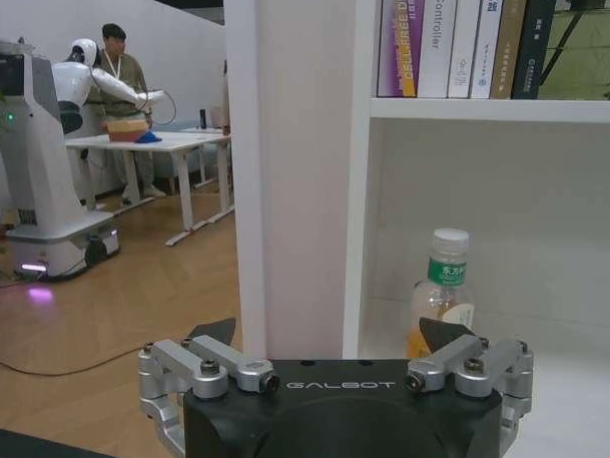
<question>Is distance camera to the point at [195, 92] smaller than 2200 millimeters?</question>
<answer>no</answer>
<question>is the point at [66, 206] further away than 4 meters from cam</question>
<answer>no</answer>
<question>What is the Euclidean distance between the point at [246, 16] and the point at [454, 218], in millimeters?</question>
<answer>458 millimeters</answer>
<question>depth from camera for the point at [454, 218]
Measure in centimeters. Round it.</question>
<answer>63 centimeters</answer>
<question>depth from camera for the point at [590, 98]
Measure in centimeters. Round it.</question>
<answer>43 centimeters</answer>
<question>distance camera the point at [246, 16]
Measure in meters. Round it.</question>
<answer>0.61 meters</answer>
